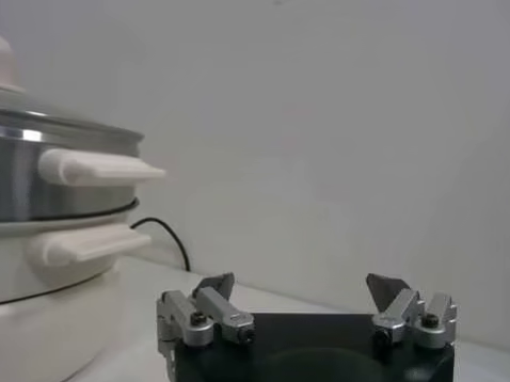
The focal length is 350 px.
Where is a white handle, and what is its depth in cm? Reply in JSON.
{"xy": [72, 168], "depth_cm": 22.8}
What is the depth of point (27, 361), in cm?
24.7
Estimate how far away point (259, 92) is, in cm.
56.2
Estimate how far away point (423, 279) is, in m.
0.51
